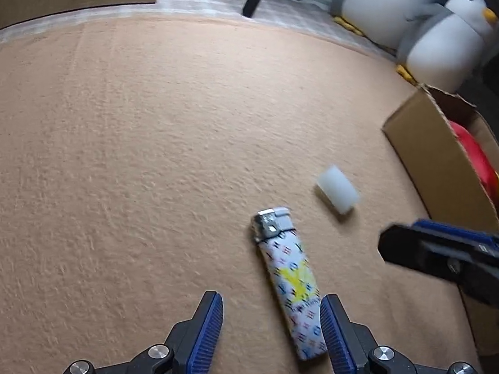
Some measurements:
In the real world, how wide is the white lighter? No need to be exact. Write numbers in words. Twenty-two millimetres
Quick question, how long is the small white cap at (336, 186)? No need to be exact. Write numbers in words. Thirty millimetres
Is the small white cap at (336, 186) more than 30 millimetres in width? Return a boolean. False
the small white cap at (336, 186) vs the white lighter, which is further away The small white cap
From the image, estimate how long the white lighter really is. No need to be exact. Write numbers in words. Eighty-three millimetres
